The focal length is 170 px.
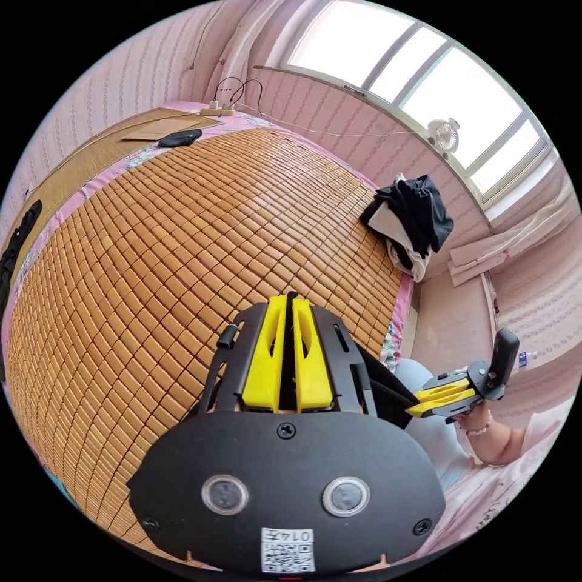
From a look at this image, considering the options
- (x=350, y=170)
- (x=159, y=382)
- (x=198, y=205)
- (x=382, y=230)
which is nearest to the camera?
(x=159, y=382)

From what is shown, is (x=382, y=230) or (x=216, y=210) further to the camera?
(x=382, y=230)

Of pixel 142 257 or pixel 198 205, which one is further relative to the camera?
pixel 198 205

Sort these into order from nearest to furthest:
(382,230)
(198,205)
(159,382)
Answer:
(159,382) < (198,205) < (382,230)

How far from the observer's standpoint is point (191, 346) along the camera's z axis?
0.245m

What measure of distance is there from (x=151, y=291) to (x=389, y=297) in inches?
22.32

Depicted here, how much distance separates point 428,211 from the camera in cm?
37.1

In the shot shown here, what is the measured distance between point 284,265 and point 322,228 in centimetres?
17.9

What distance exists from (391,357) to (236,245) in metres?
0.457

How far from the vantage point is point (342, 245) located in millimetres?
447

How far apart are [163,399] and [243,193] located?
491mm

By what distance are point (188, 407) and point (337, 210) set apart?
623 millimetres

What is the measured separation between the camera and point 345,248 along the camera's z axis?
446 mm

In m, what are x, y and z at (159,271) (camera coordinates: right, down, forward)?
(-0.250, -0.048, 0.261)

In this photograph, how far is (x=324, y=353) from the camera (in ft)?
0.264

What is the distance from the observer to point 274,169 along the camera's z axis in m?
0.481

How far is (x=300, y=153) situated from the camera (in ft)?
1.962

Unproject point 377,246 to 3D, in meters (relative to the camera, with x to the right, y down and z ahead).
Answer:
(0.277, -0.166, 0.502)

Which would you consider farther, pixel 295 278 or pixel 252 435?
pixel 295 278

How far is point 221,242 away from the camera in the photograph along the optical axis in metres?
0.326

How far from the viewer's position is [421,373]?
0.359m

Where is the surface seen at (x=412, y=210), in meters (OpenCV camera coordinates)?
(0.368, -0.266, 0.406)

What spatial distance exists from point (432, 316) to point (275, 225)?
1.522 metres
